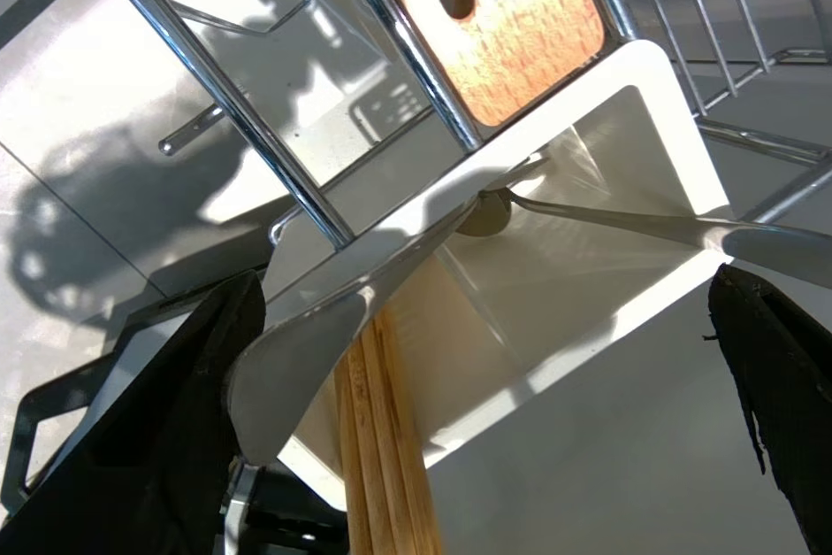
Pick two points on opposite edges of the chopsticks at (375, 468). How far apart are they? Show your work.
Physical span ≈ 2.6 cm
Endpoints: (342, 472), (423, 463)
Apparent span = √((423 - 342)² + (472 - 463)²) = 81 px
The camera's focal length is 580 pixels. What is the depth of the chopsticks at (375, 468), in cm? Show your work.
Distance = focal length · physical span / apparent span = 580 · 2.6 / 81 = 18.6 cm
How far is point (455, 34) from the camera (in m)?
0.144
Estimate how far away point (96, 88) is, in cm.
62.2
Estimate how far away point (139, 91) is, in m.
0.630
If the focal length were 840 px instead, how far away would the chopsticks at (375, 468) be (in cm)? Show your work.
Distance = focal length · physical span / apparent span = 840 · 2.6 / 81 = 27.0 cm
